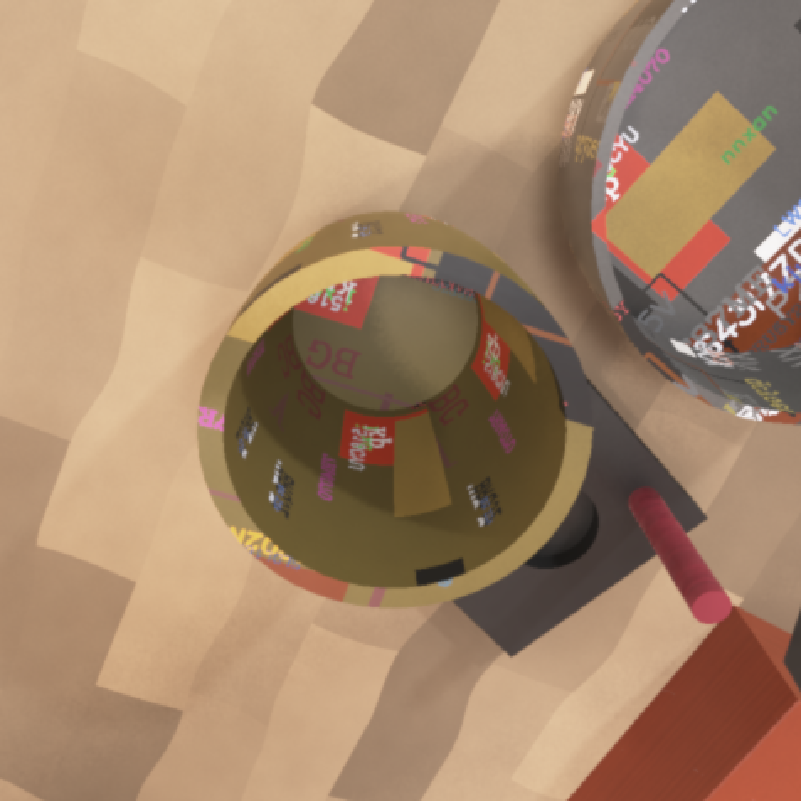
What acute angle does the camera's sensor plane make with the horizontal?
about 22°
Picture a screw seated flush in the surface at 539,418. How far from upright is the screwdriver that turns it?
about 88°
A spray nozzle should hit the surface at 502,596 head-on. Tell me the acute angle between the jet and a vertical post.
about 0°
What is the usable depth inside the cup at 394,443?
about 0.07 meters
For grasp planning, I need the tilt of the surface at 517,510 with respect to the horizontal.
about 90°
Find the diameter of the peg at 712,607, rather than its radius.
about 0.01 meters
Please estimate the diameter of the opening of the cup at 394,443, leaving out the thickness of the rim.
about 0.06 meters
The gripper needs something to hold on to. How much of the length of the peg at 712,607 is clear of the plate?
about 0.05 meters
